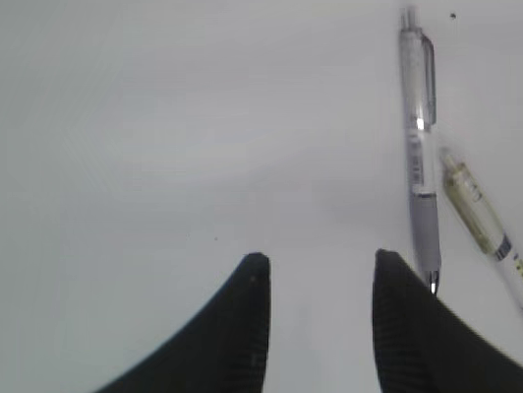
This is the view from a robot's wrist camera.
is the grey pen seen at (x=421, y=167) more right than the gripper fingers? Yes
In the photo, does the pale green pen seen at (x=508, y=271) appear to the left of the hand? No
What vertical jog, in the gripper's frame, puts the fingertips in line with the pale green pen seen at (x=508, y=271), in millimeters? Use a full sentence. For the arm to point straight at the pale green pen seen at (x=508, y=271), its up/down shift in the end effector's frame is 69 millimetres down.
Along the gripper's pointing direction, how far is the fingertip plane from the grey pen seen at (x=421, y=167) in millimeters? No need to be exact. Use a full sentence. Counting only the direction the gripper points, the grey pen seen at (x=421, y=167) is ahead of the jaw tips by 123 millimetres.
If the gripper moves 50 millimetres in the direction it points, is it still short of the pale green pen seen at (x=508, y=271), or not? Yes
